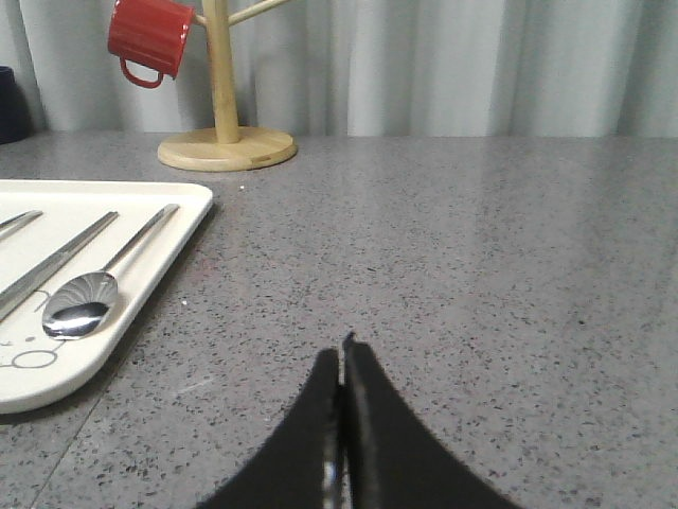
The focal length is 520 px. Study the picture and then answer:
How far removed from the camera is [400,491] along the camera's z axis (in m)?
0.06

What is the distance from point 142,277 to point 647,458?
0.914 feet

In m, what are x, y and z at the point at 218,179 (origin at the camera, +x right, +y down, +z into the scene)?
(-0.112, -0.060, 0.501)

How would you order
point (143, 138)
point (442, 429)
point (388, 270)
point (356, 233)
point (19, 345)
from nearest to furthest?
point (442, 429) → point (19, 345) → point (388, 270) → point (356, 233) → point (143, 138)

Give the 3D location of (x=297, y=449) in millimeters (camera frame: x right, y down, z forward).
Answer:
(-6, 30, 75)

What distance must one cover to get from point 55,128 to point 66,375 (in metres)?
0.55

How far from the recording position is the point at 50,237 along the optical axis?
380 millimetres

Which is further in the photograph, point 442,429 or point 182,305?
point 182,305

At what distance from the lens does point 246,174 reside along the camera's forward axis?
0.51 m

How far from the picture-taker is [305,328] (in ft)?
0.92

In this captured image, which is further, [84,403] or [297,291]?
[297,291]

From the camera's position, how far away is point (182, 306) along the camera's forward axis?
30.0 centimetres

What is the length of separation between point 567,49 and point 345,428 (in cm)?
62.5

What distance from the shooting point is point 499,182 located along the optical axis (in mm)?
490

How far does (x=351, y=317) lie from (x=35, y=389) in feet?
0.50

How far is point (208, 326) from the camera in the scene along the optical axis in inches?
11.11

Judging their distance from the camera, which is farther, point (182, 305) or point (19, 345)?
point (182, 305)

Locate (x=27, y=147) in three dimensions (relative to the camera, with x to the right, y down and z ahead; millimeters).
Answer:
(-349, -107, 596)

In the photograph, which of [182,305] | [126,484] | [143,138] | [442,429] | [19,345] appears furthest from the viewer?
[143,138]

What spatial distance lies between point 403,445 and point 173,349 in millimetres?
212

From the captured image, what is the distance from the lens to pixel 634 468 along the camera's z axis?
0.654 ft

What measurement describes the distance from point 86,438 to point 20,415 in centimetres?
3.6

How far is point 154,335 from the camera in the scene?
276 mm
